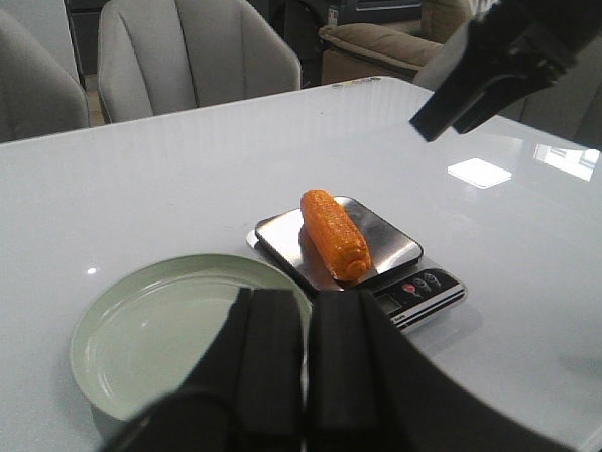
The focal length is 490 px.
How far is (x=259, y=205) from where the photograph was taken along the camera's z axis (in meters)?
0.645

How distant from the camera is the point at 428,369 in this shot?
0.080 meters

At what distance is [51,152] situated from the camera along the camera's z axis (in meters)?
0.758

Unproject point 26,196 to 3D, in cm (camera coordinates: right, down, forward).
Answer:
(-35.4, -3.9, 64.8)

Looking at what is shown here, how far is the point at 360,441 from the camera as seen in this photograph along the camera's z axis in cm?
7.6

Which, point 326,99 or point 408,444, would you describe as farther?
point 326,99

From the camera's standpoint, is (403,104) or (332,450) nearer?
(332,450)

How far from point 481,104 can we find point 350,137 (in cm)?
50.5

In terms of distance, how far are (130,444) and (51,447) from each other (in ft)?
1.152

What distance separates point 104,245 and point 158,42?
0.737m

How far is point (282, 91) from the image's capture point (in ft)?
4.016

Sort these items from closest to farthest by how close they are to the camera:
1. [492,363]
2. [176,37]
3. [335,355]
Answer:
[335,355] < [492,363] < [176,37]

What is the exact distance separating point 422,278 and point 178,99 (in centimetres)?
90.2

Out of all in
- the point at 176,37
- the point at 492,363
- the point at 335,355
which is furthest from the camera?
the point at 176,37

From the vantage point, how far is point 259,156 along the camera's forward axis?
76.7 centimetres

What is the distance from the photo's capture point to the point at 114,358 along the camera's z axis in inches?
16.17

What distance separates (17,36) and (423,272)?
0.915 meters

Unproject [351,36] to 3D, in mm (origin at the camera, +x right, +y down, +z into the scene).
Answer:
(195, -731, 1890)

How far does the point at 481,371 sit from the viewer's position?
426 mm

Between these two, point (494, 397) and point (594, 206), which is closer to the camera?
point (494, 397)

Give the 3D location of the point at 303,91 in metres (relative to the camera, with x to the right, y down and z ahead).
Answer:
(0.004, -0.286, 1.041)

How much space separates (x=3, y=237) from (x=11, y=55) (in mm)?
555

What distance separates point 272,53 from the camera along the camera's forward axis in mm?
1199
